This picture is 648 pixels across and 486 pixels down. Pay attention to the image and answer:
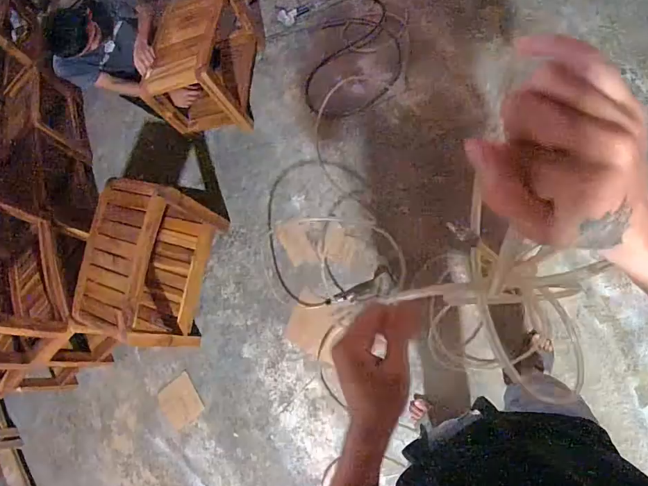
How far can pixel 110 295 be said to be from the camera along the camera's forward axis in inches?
49.34

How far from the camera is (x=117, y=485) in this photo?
1.48m

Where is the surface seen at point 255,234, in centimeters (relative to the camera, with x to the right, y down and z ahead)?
(-26.4, -3.6, 163.0)

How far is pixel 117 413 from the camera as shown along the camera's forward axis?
1.56 m

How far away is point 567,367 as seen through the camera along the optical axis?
4.009 ft

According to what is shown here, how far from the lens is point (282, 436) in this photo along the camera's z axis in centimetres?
143.1

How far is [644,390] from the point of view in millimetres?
1096

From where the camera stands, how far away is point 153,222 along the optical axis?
1.26 m

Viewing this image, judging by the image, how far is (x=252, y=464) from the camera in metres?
1.42

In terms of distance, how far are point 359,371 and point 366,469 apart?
96 millimetres

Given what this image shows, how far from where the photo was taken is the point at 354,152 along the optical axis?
160.1 centimetres

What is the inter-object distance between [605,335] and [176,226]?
1638mm

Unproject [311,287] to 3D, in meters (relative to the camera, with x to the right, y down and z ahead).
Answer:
(-0.044, 0.158, 1.529)

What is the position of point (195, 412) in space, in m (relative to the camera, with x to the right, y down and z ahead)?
(-0.531, 0.625, 1.519)
